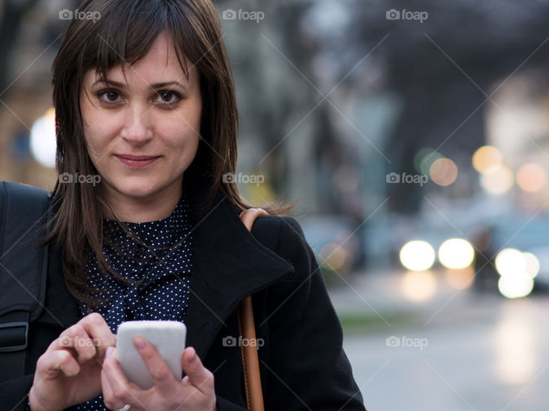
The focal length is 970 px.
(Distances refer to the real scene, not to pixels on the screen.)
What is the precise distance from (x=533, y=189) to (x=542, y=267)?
4607cm

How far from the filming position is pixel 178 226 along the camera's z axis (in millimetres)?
2272

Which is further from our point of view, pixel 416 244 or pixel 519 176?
pixel 519 176

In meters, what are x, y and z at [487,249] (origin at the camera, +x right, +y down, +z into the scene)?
(4.86, 1.01, 22.45)

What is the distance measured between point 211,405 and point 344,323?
48.1ft

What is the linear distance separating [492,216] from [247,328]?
3083 centimetres

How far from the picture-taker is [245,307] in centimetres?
210

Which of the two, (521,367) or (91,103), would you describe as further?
(521,367)

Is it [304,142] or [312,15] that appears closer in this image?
[312,15]

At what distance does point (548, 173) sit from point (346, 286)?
119 ft

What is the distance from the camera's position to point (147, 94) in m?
2.02

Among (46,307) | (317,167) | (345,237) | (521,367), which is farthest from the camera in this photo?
(317,167)

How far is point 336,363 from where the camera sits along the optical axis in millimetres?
2087

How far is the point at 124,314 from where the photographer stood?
2.07m

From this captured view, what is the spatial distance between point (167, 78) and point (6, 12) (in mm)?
11937

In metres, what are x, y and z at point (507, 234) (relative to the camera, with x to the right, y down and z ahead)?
(5.19, 0.66, 21.89)

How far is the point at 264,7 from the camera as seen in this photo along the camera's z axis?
59.0 ft

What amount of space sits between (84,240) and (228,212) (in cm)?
35

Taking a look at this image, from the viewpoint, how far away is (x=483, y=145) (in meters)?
39.9

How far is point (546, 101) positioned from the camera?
24141 millimetres

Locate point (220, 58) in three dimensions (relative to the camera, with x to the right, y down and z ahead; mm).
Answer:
(-121, -331, 2173)

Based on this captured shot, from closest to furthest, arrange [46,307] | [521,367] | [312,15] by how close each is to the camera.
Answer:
[46,307]
[521,367]
[312,15]

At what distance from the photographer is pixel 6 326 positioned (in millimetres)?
1915
